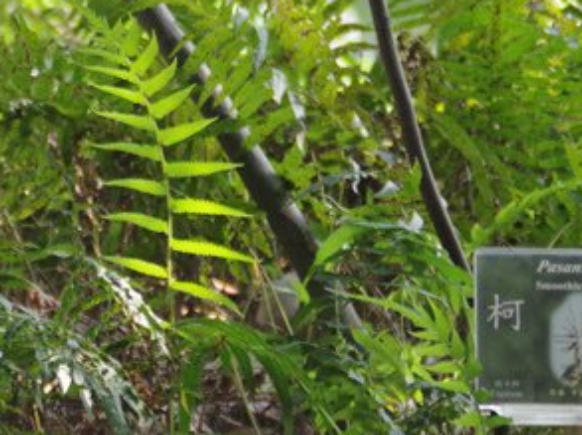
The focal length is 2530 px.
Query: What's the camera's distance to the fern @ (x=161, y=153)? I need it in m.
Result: 2.50 metres.
